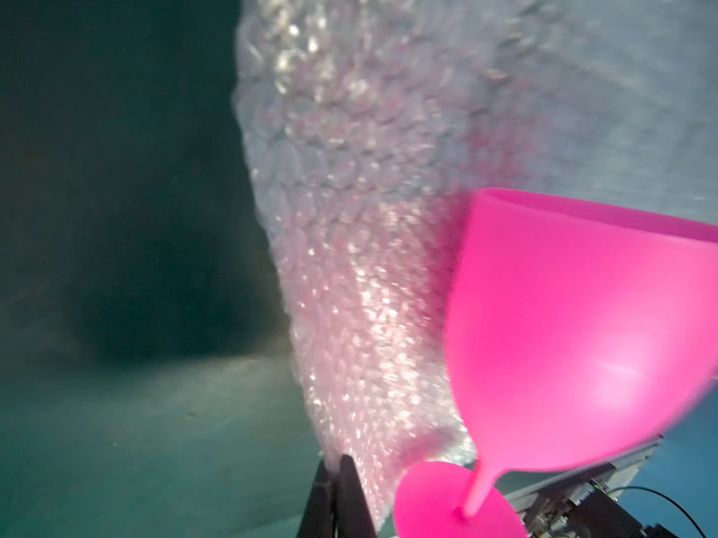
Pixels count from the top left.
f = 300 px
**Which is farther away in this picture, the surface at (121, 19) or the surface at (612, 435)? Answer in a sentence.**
That would be the surface at (612, 435).

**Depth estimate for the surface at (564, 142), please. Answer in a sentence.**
It's 115 mm away.

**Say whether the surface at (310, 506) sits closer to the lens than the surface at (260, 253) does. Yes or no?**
Yes.

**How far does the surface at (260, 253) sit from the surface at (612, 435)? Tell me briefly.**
Approximately 127 mm.

